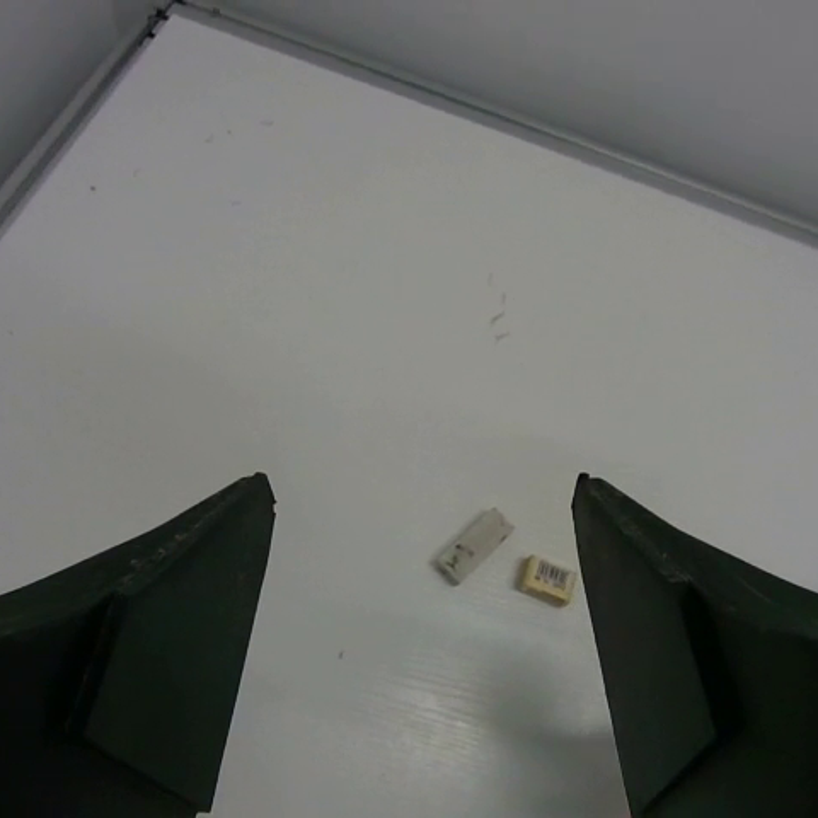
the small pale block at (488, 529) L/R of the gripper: right
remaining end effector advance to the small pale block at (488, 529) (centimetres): 13.7
